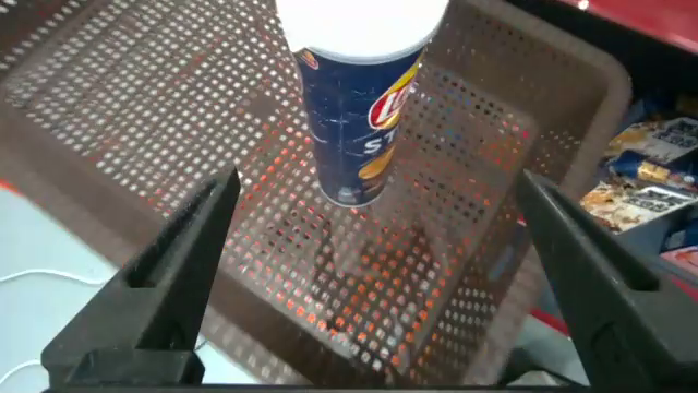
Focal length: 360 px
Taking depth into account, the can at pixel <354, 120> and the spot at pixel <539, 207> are 10.9 centimeters apart.
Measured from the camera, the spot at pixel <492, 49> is 34.0 centimeters away.
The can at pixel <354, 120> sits 19.6 centimeters from the camera.
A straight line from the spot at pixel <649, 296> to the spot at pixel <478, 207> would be 26.6 centimeters long.
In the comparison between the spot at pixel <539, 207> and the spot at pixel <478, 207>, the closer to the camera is the spot at pixel <539, 207>.
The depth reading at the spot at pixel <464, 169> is 35.0 centimeters.
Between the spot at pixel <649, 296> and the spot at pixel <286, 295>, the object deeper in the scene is the spot at pixel <286, 295>.
